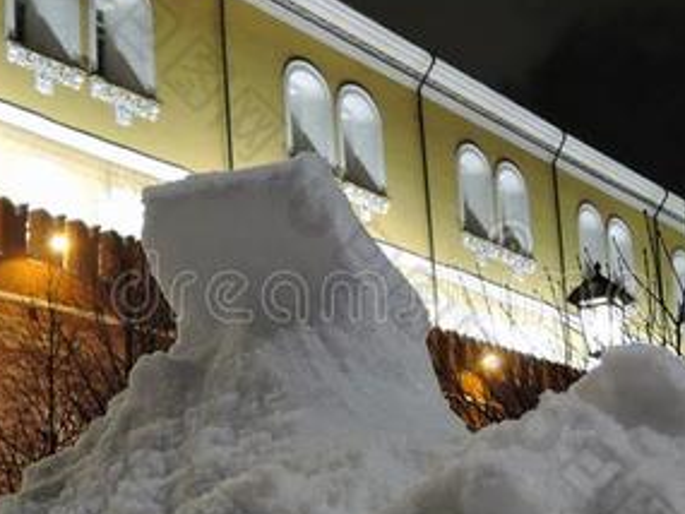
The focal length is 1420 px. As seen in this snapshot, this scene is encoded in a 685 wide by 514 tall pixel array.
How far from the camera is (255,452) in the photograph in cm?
338

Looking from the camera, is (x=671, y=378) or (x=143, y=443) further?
(x=143, y=443)

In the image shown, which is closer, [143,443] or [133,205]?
[143,443]

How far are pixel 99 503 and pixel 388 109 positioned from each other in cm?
2832

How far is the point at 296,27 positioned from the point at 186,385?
84.3 feet

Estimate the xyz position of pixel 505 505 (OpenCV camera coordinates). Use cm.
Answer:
(27, 42, 237)

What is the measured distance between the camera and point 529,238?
36269mm

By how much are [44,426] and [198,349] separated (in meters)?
13.1

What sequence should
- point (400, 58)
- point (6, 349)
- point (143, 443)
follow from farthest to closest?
point (400, 58), point (6, 349), point (143, 443)

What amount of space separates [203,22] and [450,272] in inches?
360

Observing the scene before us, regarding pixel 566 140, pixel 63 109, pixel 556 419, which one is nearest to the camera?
pixel 556 419

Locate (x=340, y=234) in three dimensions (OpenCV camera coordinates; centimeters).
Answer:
(-1, -6, 382)

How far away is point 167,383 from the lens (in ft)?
12.5

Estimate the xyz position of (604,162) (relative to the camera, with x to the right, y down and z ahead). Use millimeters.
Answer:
(7491, -2715, 40380)

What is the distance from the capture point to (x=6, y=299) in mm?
18669

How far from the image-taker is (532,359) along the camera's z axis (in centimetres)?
1764

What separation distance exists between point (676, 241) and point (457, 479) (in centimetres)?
4275

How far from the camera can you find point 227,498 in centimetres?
296

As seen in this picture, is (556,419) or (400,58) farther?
(400,58)

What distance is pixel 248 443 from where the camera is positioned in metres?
3.43

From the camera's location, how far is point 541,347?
34.2 metres

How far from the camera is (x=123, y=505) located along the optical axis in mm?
3388

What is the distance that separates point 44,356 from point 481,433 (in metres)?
15.6
